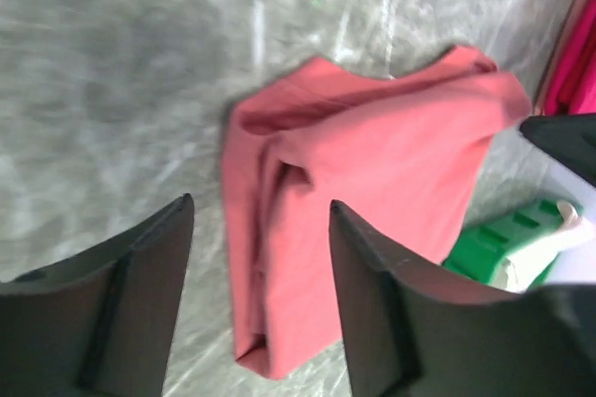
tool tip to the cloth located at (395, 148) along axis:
7.0 centimetres
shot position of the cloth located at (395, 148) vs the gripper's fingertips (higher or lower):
higher
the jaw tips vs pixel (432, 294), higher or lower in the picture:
higher
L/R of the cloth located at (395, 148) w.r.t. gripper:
right
